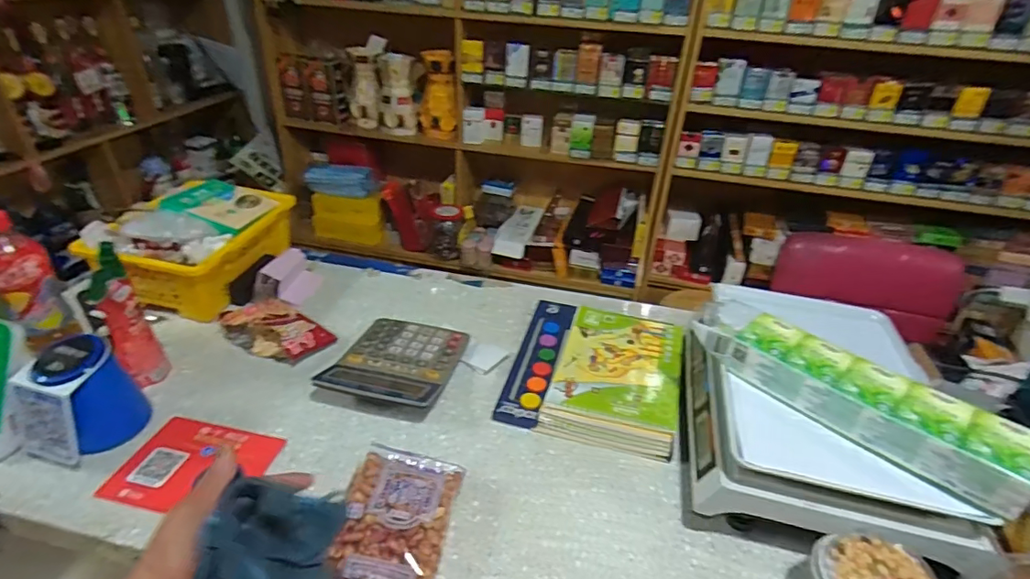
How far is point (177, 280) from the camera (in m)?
0.811
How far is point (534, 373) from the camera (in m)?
0.767
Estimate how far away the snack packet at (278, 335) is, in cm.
78.3
